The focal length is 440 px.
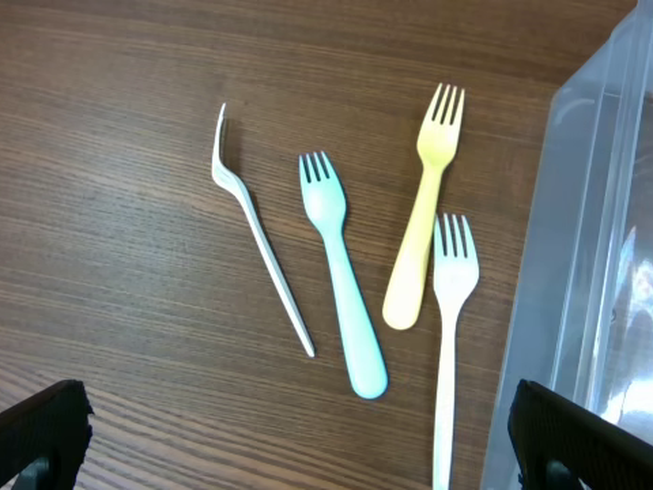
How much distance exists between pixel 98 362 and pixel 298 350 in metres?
0.124

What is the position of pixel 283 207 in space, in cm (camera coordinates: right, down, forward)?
(-2.8, -2.4, 28.4)

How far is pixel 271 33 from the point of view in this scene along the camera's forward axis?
30.5cm

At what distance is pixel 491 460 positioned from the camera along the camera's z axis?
26.4cm

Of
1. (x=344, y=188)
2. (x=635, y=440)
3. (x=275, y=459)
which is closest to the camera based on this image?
(x=635, y=440)

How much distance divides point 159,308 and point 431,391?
6.87 inches

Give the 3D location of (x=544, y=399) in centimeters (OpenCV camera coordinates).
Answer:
(4.1, 2.9, 8.6)

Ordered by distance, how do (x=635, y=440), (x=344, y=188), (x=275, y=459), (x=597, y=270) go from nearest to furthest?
(x=635, y=440), (x=597, y=270), (x=275, y=459), (x=344, y=188)

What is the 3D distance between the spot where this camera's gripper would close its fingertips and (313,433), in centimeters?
18.5

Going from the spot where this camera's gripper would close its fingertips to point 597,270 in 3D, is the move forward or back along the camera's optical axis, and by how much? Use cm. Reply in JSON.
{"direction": "forward", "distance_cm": 10.0}

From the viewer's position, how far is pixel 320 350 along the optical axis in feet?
0.887

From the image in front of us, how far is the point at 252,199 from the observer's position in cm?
28.4

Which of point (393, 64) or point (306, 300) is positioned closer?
point (306, 300)

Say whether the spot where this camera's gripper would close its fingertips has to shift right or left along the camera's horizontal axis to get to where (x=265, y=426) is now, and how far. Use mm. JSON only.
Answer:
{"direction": "left", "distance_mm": 30}

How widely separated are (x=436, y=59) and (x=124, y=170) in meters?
0.223

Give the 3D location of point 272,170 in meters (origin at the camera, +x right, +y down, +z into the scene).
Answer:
(-0.036, -0.048, 0.288)

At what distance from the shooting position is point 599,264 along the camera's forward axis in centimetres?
19.4

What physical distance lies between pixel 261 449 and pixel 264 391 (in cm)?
3.4

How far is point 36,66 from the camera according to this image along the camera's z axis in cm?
29.4

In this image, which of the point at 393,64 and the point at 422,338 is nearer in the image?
the point at 422,338

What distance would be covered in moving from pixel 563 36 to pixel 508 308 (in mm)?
194

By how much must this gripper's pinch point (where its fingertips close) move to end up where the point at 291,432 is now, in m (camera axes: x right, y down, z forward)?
(-0.015, 0.078, 0.167)

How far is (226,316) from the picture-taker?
10.68 inches

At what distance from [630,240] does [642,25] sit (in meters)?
0.136

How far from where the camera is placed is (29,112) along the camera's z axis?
0.946ft

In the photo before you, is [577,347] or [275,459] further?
[275,459]

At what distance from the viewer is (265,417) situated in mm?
262
